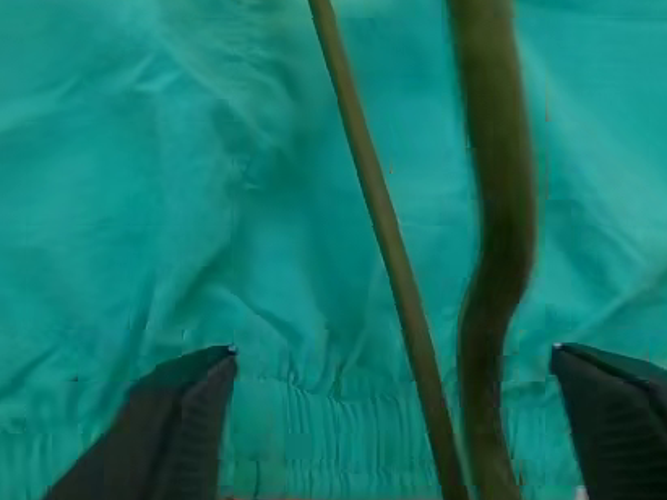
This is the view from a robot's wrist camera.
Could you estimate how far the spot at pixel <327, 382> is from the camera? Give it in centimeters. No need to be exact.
13 cm
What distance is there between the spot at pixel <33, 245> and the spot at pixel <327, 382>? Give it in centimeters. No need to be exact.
6 cm
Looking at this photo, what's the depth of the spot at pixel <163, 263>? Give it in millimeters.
117 mm
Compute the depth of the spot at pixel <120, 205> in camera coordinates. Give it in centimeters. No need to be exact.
12 cm
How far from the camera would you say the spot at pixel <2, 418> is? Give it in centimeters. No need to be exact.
10 cm
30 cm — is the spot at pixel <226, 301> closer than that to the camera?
Yes
